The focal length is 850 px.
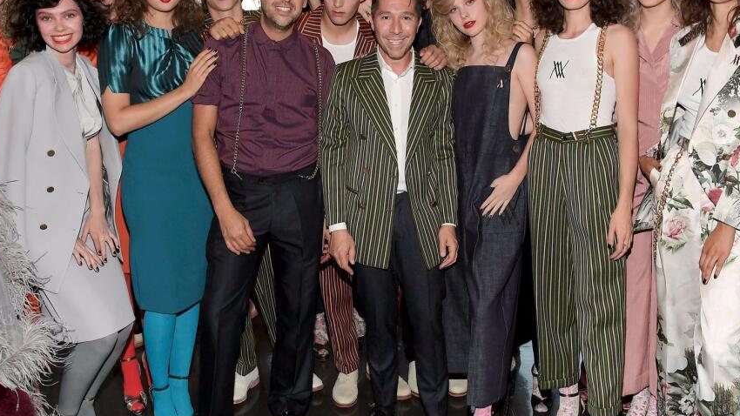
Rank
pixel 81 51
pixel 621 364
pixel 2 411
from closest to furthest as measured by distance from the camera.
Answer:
pixel 2 411 → pixel 621 364 → pixel 81 51

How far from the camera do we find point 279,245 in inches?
122

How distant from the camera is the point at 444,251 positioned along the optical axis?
3150 mm

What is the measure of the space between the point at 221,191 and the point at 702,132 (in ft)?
5.22

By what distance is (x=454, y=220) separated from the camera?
3151 millimetres

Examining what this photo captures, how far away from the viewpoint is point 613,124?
2.94 meters

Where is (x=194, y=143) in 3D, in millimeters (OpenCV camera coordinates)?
(-620, -229, 3002)

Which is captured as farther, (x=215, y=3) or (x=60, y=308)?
(x=215, y=3)

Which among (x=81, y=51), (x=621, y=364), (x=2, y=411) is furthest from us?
(x=81, y=51)

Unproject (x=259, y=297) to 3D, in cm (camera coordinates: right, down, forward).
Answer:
(-48, 38, 367)

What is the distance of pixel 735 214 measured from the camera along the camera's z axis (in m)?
2.66

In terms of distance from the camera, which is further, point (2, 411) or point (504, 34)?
point (504, 34)

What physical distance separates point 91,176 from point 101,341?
0.61 m

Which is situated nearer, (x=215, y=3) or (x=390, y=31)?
(x=390, y=31)

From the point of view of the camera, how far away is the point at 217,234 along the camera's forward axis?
3.05 meters

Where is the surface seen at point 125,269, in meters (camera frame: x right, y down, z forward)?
(-1.04, 0.26, 3.62)

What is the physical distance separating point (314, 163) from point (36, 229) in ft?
3.28

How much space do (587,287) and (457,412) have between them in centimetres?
102

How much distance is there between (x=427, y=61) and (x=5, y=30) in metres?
1.57

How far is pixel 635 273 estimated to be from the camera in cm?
320

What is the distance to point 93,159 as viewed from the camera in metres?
3.17

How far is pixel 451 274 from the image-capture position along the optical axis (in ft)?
11.0

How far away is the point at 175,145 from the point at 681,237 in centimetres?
182
